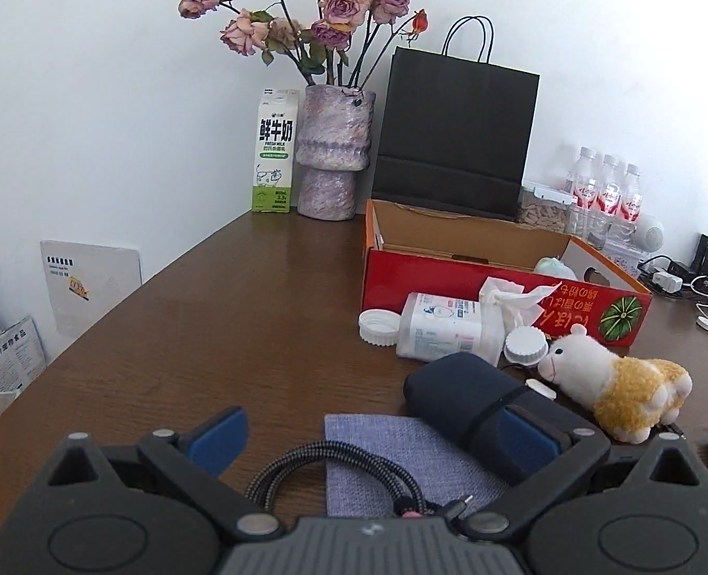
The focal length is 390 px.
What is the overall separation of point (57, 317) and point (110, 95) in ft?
2.411

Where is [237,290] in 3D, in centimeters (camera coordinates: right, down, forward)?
(-12.5, 0.3, 40.9)

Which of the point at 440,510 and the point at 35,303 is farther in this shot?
the point at 35,303

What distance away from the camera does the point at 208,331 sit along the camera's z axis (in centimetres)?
33.2

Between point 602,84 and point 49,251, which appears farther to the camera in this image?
point 49,251

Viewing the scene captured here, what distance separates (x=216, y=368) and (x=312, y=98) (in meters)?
0.511

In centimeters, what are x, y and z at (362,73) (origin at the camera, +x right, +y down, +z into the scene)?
(1.1, -41.6, 68.2)

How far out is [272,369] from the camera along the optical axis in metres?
0.293

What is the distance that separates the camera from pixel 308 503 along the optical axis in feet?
0.614

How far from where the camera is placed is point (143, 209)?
85.8 centimetres

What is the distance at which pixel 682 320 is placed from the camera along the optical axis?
0.491 metres

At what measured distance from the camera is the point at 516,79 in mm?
558

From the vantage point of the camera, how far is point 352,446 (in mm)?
204

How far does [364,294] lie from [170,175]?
684 millimetres

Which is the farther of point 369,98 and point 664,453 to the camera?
point 369,98

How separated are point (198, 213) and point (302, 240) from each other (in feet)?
1.298

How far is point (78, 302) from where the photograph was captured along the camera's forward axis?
986 millimetres
